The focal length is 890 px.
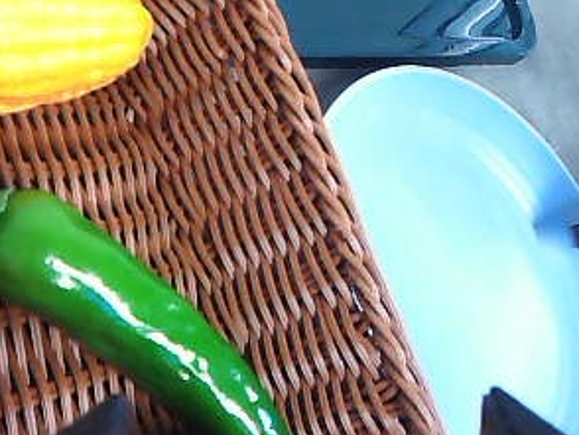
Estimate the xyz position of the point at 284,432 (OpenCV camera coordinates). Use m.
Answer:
(-0.001, 0.066, 0.278)

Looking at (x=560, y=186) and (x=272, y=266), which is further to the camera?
(x=560, y=186)

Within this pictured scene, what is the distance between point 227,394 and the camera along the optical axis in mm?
268

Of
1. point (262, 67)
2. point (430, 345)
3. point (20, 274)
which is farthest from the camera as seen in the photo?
point (430, 345)

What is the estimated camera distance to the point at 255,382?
0.904 feet

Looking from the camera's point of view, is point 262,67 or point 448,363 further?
point 448,363

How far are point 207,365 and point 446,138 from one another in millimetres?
213

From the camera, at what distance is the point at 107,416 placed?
119mm

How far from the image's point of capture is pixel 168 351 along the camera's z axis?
263 millimetres

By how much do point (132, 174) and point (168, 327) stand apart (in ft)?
0.232

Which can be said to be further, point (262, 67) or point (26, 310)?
point (262, 67)

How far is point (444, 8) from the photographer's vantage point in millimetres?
474

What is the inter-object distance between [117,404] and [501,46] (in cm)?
41.3

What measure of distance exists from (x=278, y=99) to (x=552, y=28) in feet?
1.028

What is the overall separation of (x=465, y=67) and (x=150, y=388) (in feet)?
0.916

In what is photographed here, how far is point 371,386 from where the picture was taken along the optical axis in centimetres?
28.5

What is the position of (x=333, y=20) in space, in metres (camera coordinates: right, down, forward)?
(0.021, -0.091, 0.412)

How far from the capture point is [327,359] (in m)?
0.290

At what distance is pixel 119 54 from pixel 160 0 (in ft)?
0.127

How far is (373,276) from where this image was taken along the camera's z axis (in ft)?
0.950

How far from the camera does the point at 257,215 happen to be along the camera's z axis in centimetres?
30.0

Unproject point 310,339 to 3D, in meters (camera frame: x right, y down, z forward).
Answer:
(0.007, 0.040, 0.291)

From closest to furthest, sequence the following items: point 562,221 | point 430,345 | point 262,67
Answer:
1. point 262,67
2. point 430,345
3. point 562,221
